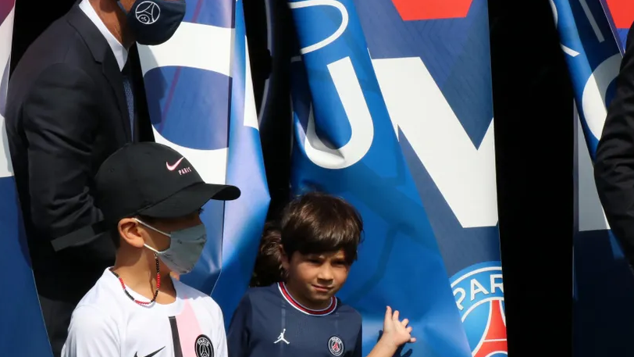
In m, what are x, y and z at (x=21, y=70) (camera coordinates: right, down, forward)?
(-0.58, -0.21, 4.73)

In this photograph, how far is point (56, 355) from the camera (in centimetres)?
492

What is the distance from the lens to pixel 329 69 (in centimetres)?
527

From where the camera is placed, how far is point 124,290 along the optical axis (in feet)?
13.2

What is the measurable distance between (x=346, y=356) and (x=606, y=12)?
1.15m

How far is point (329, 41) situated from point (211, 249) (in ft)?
1.84

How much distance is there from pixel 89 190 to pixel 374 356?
96 centimetres

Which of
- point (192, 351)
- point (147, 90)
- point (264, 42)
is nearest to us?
point (192, 351)

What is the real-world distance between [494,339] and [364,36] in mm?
805

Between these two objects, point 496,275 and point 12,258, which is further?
point 496,275

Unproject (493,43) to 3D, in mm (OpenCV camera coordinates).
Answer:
(486, -373, 6667)

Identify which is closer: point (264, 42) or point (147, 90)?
point (147, 90)

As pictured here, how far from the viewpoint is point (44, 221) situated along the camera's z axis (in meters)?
4.50

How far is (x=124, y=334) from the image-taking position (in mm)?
3929

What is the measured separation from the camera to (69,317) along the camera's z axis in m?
4.87

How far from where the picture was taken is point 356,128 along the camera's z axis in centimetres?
529

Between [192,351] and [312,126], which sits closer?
[192,351]

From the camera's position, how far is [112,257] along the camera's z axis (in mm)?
4626

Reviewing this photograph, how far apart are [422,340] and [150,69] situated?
87cm

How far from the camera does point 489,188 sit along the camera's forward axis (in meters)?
5.76

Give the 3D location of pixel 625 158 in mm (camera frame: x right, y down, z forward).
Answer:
(617, -39, 4836)

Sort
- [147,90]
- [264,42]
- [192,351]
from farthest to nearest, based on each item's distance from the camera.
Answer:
[264,42] → [147,90] → [192,351]

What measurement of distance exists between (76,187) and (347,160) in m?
0.97
